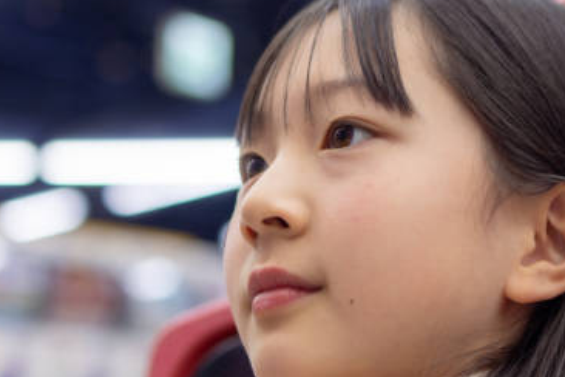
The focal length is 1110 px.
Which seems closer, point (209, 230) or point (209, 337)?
point (209, 337)

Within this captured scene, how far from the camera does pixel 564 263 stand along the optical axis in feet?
2.51

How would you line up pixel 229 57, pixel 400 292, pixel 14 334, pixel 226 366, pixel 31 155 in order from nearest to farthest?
pixel 400 292, pixel 226 366, pixel 14 334, pixel 229 57, pixel 31 155

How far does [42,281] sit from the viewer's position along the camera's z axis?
3.10 metres

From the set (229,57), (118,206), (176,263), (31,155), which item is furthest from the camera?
(118,206)

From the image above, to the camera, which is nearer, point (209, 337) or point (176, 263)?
point (209, 337)

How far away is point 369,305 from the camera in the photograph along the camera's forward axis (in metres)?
0.73

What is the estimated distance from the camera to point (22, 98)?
621 cm

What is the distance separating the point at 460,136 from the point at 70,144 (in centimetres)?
557

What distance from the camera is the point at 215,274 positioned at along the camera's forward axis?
385 cm

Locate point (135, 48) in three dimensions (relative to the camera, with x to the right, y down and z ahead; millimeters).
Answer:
(-752, -713, 5699)

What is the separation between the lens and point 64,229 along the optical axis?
307 inches

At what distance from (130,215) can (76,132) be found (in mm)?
1835

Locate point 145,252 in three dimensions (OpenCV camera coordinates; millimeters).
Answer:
(-447, 210, 3652)

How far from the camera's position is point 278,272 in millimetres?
756

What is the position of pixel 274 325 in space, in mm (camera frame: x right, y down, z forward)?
(-6, 93, 755)

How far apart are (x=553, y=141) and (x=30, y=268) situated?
2.48 m

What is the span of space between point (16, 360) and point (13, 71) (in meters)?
3.23

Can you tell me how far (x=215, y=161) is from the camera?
5.82m

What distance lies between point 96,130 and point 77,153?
0.23m

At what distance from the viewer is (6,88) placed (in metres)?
6.08

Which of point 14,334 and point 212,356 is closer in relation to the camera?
point 212,356

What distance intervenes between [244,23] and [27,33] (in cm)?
106
